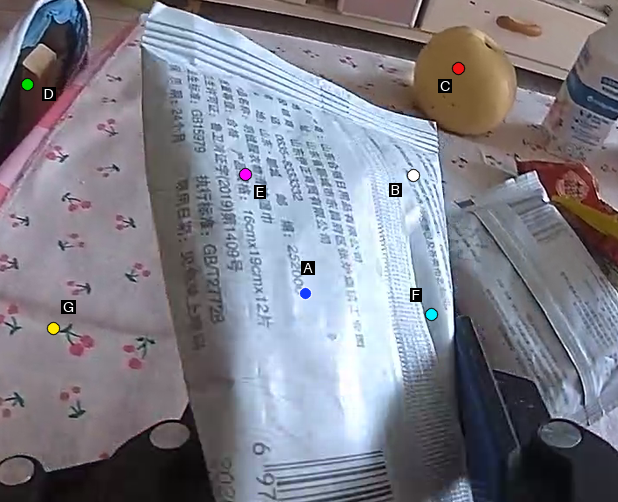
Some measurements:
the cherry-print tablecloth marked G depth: 224 mm
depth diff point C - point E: 262 mm
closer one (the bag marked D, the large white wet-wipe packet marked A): the large white wet-wipe packet
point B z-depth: 129 mm
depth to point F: 111 mm
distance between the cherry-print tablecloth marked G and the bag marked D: 257 mm
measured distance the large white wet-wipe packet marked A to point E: 24 mm
